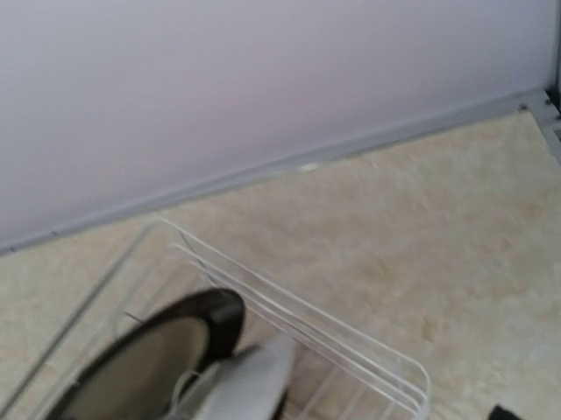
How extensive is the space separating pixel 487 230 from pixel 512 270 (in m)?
0.050

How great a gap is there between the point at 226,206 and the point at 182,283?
115 mm

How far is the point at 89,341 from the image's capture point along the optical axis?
0.523 m

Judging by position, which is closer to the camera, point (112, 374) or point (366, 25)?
point (112, 374)

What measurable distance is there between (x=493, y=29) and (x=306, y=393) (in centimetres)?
43.2

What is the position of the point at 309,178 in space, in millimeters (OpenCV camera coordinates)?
(41, -38, 546)

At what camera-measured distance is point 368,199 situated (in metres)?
0.496

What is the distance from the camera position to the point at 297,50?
18.46 inches

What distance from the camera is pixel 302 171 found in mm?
558

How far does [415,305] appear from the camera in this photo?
1.326 feet

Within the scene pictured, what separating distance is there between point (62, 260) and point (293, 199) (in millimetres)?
368

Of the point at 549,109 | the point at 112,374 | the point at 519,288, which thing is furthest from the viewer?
the point at 549,109

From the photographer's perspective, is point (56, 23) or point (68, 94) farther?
point (68, 94)

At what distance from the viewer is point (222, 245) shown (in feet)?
1.757

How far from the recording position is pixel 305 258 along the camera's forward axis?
48.1cm

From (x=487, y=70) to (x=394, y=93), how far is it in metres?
0.118

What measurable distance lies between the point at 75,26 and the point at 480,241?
46.8 cm

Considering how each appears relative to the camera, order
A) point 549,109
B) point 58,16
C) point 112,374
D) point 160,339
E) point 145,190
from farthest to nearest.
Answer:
point 145,190 > point 549,109 > point 58,16 > point 160,339 > point 112,374

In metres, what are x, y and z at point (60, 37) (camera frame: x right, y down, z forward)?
(-0.231, -0.186, 0.434)

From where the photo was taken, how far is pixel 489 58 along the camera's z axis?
0.479m

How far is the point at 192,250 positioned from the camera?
1.795ft

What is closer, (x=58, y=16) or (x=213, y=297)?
(x=213, y=297)

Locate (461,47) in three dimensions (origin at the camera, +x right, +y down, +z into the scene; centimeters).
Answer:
(21.0, -18.5, 46.8)
